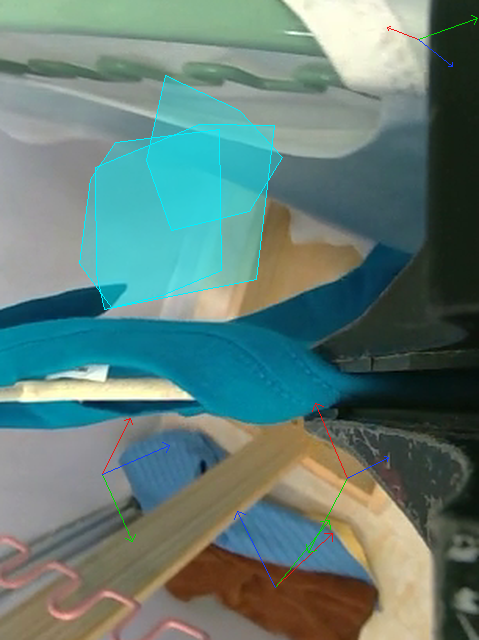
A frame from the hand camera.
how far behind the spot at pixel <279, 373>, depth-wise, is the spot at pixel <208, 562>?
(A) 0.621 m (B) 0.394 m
(A)
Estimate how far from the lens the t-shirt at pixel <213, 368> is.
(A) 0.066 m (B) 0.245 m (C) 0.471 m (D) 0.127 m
(D)
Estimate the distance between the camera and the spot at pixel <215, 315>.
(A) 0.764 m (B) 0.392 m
(A)
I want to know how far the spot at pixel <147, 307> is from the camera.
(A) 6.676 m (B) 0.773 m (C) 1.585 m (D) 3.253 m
(B)
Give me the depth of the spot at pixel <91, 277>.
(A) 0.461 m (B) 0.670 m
(B)
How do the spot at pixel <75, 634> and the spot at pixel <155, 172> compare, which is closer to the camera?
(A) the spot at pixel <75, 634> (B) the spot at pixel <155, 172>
(A)
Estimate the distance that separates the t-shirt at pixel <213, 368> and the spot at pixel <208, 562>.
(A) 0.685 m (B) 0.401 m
(A)
